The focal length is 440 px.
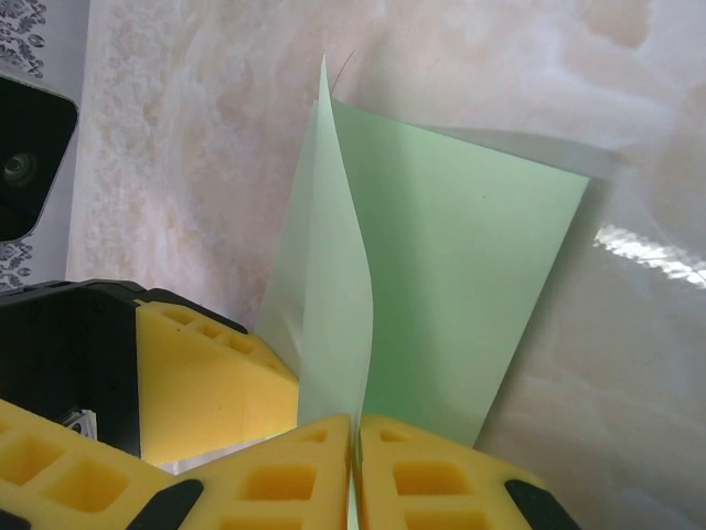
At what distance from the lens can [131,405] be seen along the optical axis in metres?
0.14

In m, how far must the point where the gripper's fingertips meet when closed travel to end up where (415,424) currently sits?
0.02

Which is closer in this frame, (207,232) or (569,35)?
(569,35)

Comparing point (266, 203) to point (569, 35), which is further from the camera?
point (266, 203)

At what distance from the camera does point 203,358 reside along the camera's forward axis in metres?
0.13

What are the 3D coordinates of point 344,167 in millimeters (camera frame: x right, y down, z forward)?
(-3, -29, 125)

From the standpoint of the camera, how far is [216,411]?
0.437ft

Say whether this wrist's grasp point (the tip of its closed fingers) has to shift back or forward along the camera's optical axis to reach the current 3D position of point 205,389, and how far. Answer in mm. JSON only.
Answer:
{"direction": "forward", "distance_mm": 39}

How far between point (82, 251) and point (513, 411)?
0.49 m

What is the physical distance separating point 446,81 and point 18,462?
0.11m

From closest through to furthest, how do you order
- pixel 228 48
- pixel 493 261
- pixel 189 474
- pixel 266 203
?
pixel 189 474 → pixel 493 261 → pixel 266 203 → pixel 228 48

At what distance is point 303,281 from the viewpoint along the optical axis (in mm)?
140

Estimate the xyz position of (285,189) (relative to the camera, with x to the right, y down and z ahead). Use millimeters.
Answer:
(-24, -28, 151)

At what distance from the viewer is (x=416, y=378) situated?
103 millimetres

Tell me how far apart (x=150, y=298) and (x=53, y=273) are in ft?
1.78

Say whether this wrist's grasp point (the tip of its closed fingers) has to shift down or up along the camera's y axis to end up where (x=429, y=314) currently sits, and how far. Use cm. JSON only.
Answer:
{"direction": "up", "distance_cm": 2.5}

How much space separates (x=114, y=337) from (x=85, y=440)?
61 millimetres

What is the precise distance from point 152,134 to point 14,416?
23.1 cm

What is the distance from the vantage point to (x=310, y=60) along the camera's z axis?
5.57 inches

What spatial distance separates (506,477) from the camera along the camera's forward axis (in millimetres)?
63

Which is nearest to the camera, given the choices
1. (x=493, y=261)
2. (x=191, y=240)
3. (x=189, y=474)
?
(x=189, y=474)

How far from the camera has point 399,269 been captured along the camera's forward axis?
0.353ft

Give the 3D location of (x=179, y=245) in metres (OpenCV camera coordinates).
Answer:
(-0.093, -0.013, 0.231)

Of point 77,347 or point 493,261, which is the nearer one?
point 493,261

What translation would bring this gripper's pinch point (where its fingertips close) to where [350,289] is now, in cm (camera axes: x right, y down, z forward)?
(-0.2, -3.0, 2.9)

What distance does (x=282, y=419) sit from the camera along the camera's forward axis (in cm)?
13.2

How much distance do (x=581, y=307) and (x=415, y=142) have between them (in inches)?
2.11
